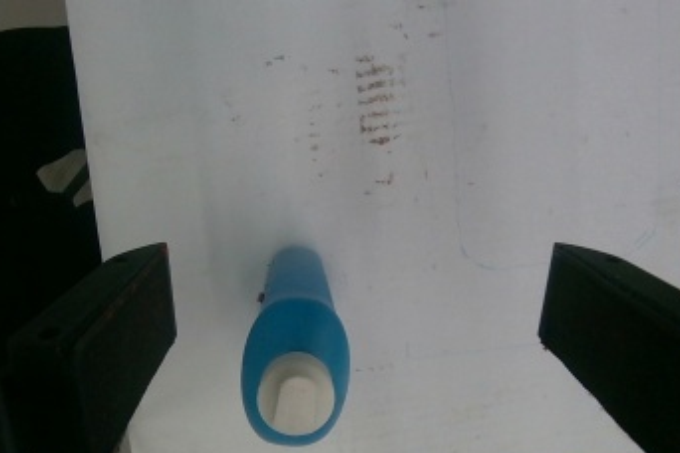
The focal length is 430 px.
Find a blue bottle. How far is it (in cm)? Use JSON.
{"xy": [293, 378], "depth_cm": 17.2}
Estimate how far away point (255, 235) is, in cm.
36.5
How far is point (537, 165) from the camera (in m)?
0.368
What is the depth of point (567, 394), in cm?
39.3
